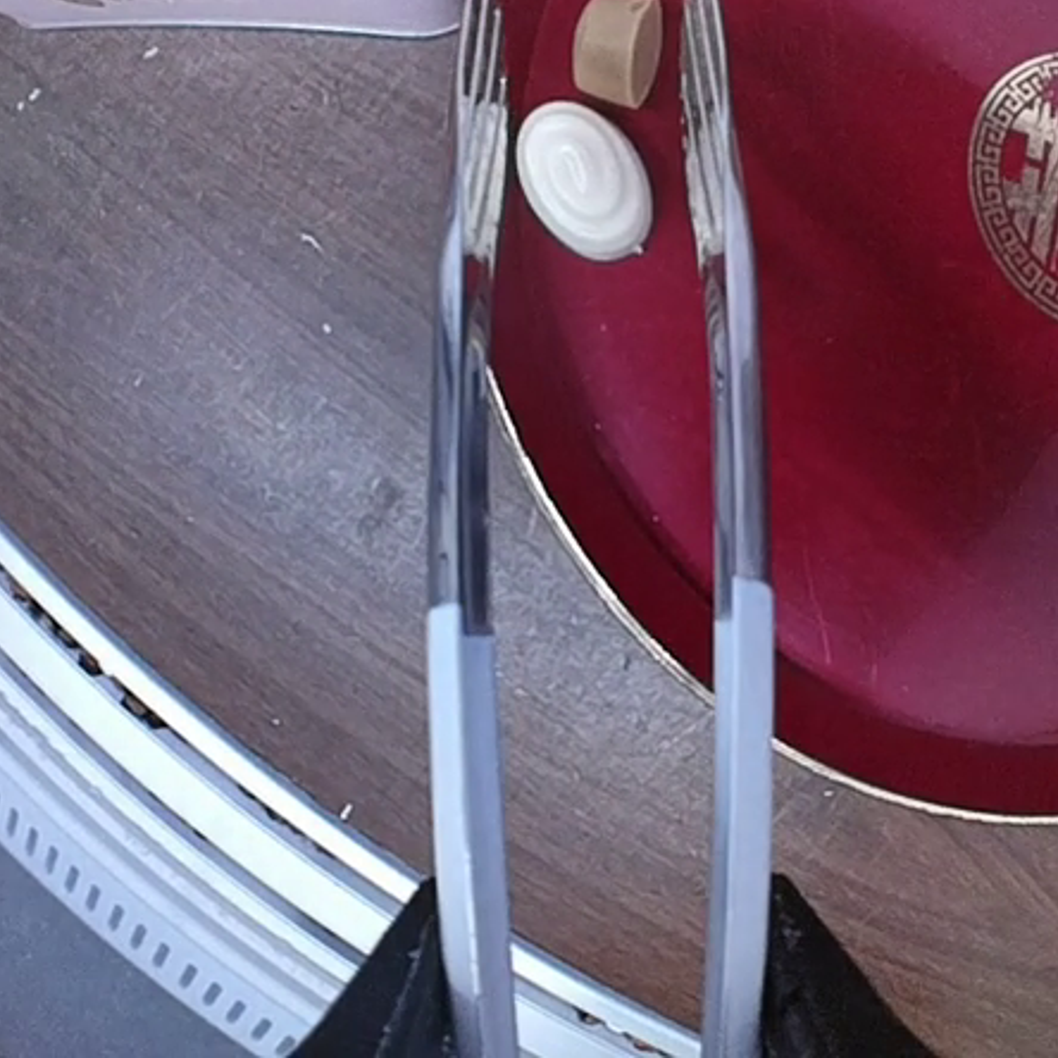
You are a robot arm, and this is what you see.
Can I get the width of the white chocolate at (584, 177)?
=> 2.5cm
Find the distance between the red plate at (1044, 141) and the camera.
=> 16.0cm
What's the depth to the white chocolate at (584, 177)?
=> 16.5cm
